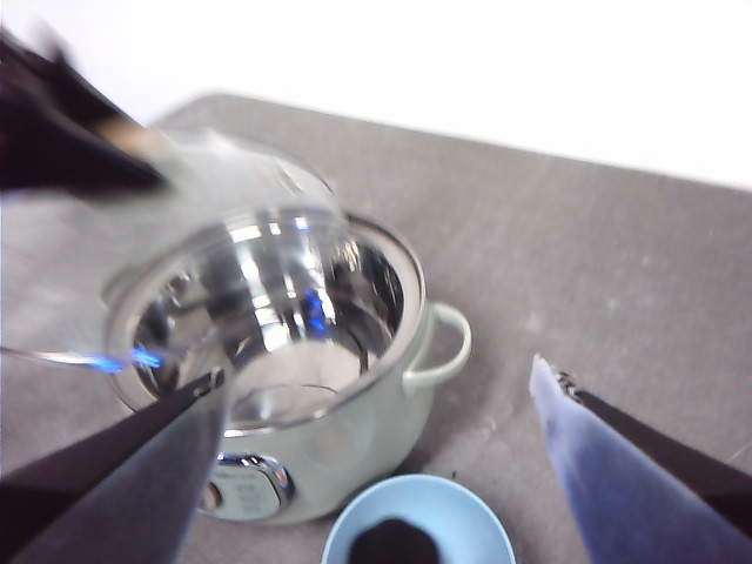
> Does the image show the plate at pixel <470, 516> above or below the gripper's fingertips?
Below
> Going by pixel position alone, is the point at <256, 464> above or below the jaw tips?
Below
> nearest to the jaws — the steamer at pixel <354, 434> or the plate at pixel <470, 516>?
The steamer
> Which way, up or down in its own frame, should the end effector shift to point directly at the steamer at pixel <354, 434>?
Down
